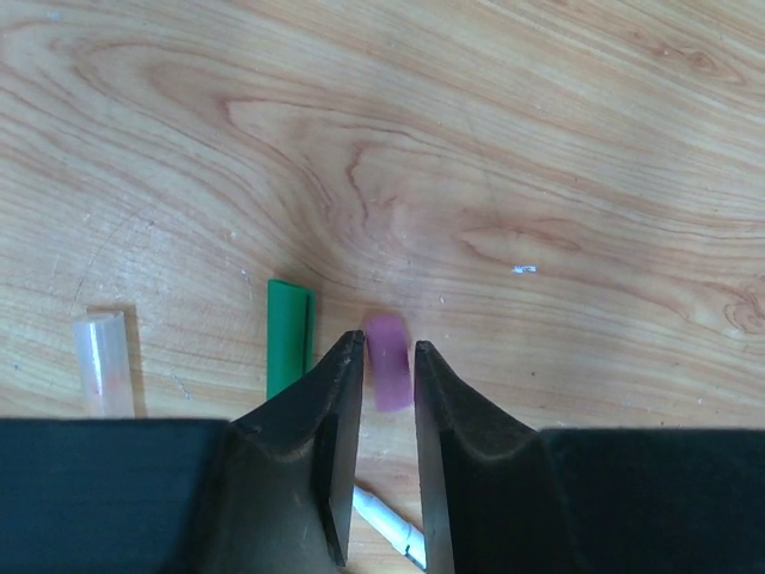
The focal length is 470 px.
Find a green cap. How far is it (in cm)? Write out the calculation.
Position in the image: (291, 301)
Edges: (267, 338), (312, 339)
Size in the image = √((312 - 267)² + (339 - 338)²) = 45 px
True size ≈ 1.4 cm
Depth = focal length × true size / size in the image = 470 × 1.4 / 45 = 14.6 cm
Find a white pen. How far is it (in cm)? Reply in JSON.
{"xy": [402, 535], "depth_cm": 16.8}
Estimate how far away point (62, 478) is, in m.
0.03
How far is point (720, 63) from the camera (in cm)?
17.2
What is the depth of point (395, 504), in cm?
17.3
